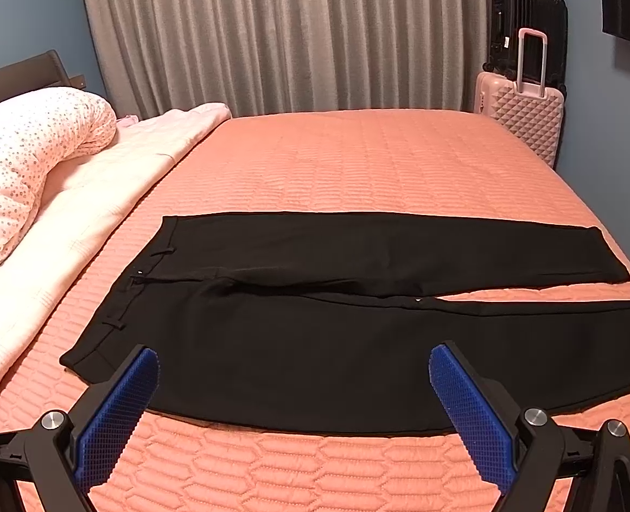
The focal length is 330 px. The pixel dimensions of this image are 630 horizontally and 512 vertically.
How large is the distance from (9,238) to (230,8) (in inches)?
62.11

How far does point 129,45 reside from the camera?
156.1 cm

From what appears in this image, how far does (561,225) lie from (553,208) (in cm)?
7.0

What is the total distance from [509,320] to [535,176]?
0.57m

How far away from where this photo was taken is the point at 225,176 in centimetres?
86.0

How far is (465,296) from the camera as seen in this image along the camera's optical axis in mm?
470

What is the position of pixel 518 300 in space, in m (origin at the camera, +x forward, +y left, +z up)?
(0.449, -0.314, -0.068)

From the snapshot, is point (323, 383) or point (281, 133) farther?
point (281, 133)

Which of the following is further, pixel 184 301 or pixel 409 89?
pixel 409 89

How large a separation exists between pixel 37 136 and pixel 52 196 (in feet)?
0.67

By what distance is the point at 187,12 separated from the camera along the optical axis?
1424 millimetres

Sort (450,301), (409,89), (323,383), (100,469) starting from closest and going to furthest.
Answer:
(100,469) → (323,383) → (450,301) → (409,89)

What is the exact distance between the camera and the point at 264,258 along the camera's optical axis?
55.7 centimetres

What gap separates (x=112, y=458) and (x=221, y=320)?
39.0 centimetres

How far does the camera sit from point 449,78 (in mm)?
1510

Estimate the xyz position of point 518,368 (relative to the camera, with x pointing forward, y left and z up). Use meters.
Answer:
(0.356, -0.261, -0.143)

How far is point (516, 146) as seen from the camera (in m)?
0.93

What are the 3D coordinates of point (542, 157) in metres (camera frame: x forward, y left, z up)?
(1.340, -1.132, 0.480)

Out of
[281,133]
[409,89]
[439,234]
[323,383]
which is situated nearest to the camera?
[323,383]

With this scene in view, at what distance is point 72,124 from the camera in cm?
80.1

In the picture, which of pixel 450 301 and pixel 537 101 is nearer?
pixel 450 301

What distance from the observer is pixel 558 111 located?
119.5 cm

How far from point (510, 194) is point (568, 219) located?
15.8 centimetres
